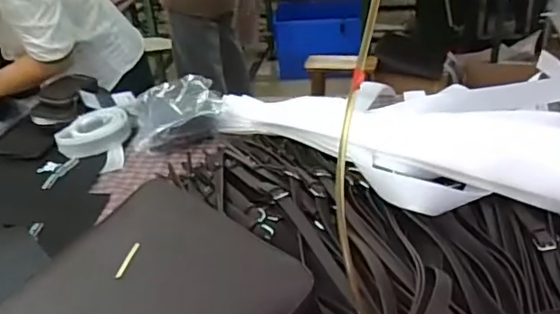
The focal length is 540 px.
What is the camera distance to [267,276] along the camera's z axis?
27.42 inches

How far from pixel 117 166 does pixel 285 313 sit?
1.959ft

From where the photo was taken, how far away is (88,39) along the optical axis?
1397 mm

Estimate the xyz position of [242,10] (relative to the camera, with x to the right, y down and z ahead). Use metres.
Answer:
(-0.171, -0.676, 2.506)

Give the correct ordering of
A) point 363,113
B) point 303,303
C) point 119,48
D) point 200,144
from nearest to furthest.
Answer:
point 303,303, point 363,113, point 200,144, point 119,48

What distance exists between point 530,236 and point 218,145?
625 mm

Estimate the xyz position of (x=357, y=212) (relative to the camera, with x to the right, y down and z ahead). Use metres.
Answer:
(0.122, 0.086, 0.846)

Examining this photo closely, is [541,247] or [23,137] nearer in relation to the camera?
[541,247]

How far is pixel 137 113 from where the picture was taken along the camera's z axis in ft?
4.081

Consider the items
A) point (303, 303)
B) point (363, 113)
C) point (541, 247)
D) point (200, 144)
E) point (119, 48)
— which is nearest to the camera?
point (303, 303)

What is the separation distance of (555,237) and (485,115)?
297 millimetres

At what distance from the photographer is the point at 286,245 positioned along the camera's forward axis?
787mm

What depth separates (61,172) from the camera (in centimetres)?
112.9

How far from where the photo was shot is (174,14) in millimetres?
2025

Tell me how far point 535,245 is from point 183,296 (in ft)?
1.631

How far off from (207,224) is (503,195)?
46.4 cm

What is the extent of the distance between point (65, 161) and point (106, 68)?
1.209ft

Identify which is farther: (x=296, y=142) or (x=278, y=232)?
(x=296, y=142)

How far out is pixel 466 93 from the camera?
1.185m

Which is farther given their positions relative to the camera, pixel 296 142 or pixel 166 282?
pixel 296 142

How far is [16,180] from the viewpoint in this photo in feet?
3.673

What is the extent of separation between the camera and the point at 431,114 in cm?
103.8

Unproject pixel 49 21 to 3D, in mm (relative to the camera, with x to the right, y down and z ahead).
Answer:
(-524, -309, 1249)
